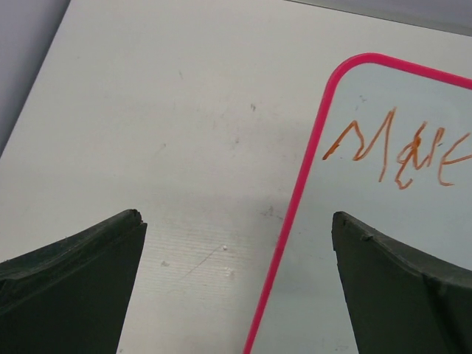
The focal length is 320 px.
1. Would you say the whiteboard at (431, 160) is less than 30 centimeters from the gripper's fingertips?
Yep.
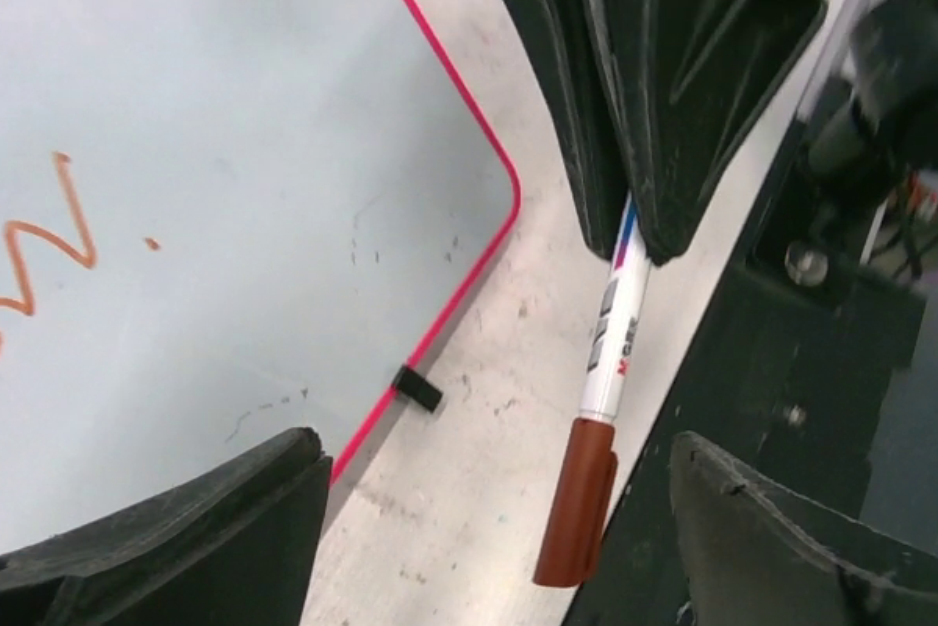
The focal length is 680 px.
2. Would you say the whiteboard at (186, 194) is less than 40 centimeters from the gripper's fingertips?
Yep.
